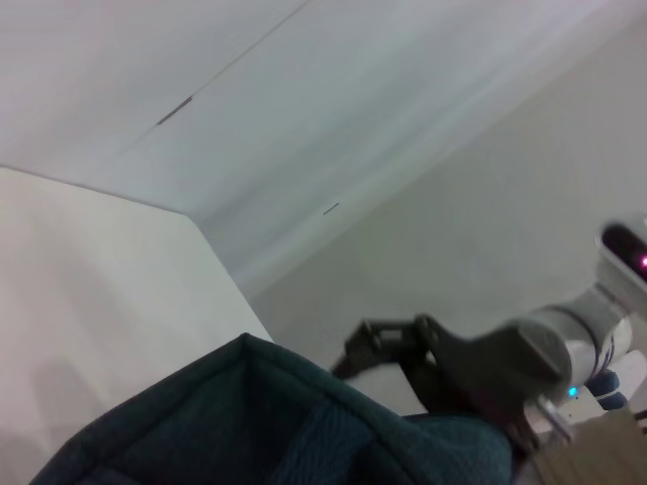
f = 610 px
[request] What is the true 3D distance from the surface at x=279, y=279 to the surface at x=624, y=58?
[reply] 1001 millimeters
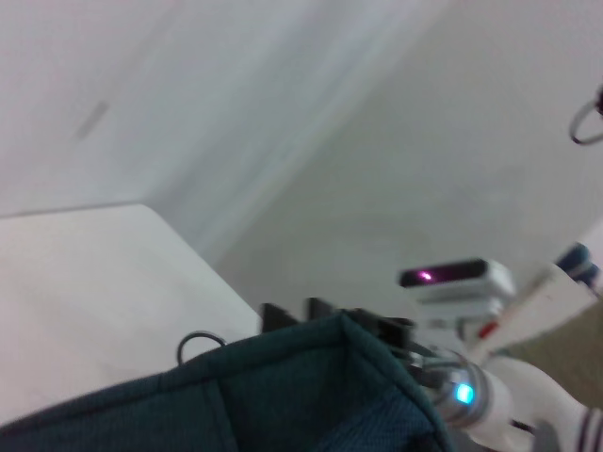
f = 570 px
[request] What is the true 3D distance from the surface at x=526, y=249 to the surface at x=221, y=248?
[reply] 783 millimeters
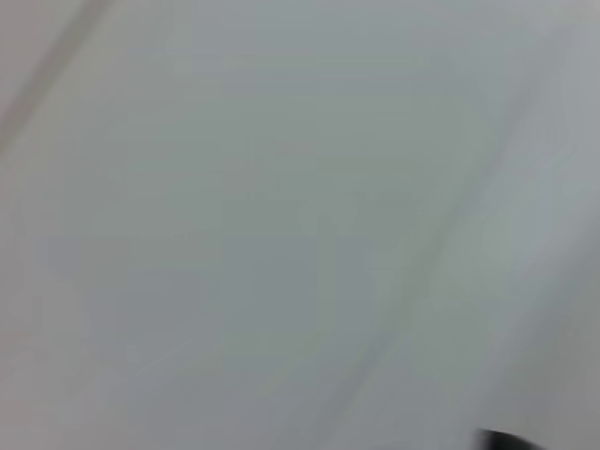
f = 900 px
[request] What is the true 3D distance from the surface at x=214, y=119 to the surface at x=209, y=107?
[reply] 8 millimeters
